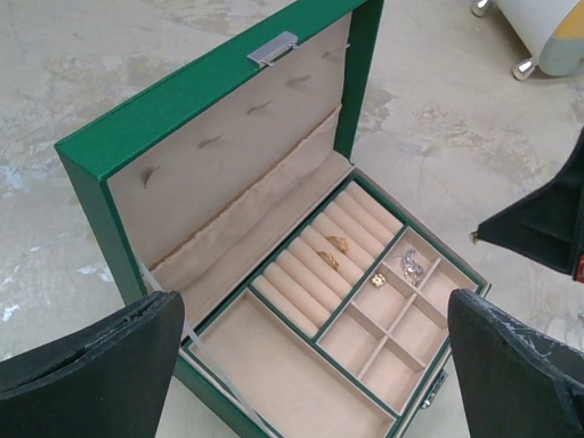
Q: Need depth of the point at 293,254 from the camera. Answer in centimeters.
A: 39.7cm or so.
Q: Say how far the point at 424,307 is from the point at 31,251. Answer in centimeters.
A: That's roughly 32.1cm.
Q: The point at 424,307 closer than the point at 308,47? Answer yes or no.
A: No.
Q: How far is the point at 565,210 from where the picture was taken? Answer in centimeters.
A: Maybe 31.2cm.
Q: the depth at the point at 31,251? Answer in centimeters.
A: The depth is 40.2cm.
